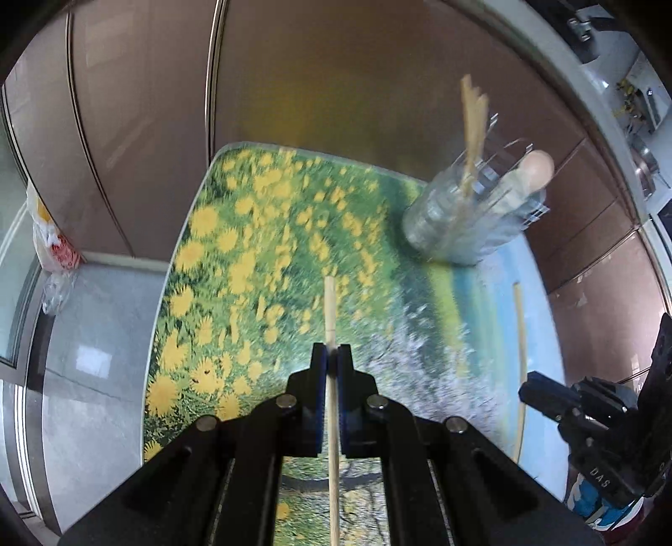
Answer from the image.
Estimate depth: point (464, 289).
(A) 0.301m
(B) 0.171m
(A) 0.301m

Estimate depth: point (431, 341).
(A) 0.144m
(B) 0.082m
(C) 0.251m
(C) 0.251m

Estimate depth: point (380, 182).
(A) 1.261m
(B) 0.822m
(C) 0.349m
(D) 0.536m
(C) 0.349m

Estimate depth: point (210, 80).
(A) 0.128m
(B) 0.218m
(B) 0.218m

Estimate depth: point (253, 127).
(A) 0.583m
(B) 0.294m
(B) 0.294m

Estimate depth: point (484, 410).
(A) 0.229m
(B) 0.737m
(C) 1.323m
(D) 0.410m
(A) 0.229m

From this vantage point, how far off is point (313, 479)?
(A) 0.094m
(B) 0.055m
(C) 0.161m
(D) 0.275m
(C) 0.161m

